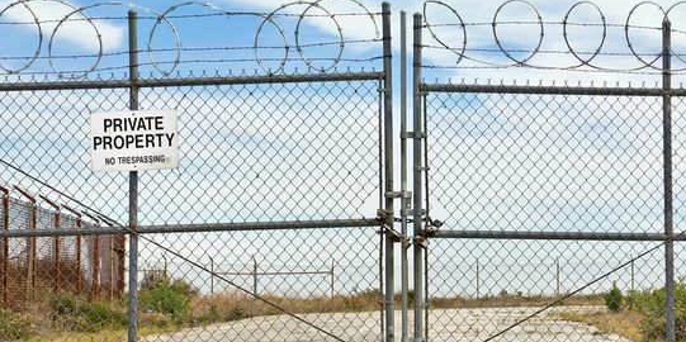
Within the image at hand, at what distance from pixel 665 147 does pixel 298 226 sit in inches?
110

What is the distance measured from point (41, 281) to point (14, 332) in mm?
3657

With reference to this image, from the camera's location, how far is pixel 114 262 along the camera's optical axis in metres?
28.5

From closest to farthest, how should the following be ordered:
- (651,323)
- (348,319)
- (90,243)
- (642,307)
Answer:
(651,323) → (642,307) → (348,319) → (90,243)

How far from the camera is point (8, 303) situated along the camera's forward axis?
16570 mm

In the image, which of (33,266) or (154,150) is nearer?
(154,150)

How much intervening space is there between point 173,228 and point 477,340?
9416 millimetres

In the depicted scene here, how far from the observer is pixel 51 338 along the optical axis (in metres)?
15.1

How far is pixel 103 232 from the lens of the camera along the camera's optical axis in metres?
8.16

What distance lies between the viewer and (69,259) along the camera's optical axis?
2215cm

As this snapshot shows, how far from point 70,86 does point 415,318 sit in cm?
310

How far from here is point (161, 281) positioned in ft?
69.5

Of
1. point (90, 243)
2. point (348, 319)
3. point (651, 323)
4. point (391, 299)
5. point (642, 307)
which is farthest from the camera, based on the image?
point (90, 243)

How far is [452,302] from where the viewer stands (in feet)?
75.4

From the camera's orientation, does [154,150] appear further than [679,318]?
No

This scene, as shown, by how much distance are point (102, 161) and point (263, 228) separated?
1390mm

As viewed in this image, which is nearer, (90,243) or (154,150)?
(154,150)

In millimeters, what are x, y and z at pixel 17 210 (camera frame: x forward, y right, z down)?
(18306, -5301, 652)

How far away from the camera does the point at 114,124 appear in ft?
27.7

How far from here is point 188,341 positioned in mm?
15396

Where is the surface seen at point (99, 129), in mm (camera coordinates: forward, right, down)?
(8481, -1839, -311)

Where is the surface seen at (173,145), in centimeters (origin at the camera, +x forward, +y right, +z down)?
(838, -127, -19)

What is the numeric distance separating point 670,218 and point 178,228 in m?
3.63
